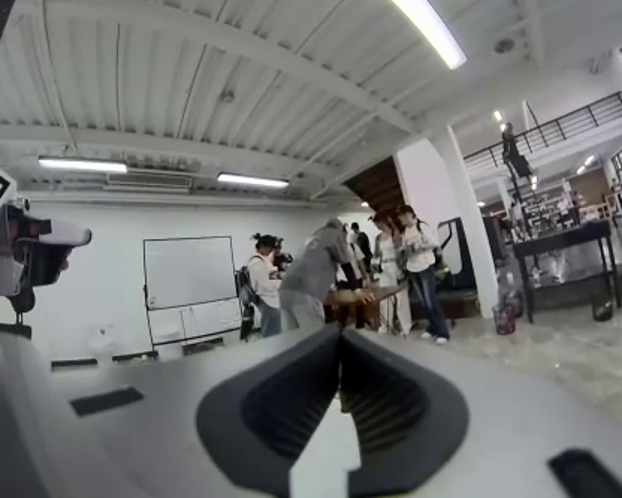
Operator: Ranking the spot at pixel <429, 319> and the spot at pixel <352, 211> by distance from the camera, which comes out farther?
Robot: The spot at pixel <352, 211>.
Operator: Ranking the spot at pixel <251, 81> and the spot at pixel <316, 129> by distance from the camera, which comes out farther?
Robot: The spot at pixel <316, 129>.
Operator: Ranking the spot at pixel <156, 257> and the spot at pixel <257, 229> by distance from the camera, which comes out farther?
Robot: The spot at pixel <257, 229>.
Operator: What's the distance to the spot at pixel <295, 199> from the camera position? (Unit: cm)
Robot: 487cm.
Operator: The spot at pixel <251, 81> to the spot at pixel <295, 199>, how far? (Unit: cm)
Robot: 309cm.
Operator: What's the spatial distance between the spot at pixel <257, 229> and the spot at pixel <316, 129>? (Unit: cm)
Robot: 240cm.
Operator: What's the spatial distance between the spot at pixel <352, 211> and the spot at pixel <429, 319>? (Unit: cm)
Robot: 347cm.
